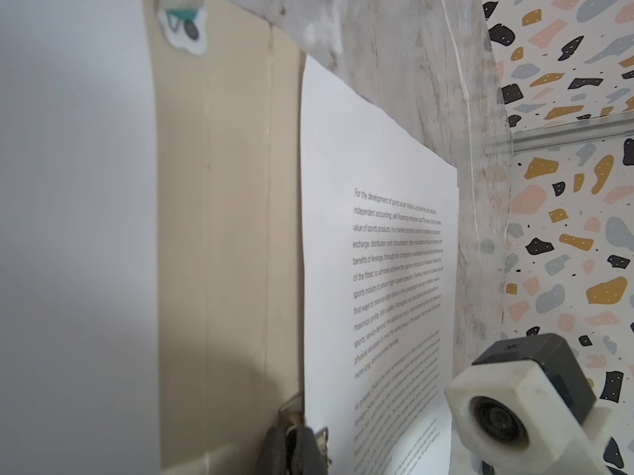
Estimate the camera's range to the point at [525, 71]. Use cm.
The point at [525, 71] sits about 52.0 centimeters away.

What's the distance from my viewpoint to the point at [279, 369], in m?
I'd say 0.094 meters.

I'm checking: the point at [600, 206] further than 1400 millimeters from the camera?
no

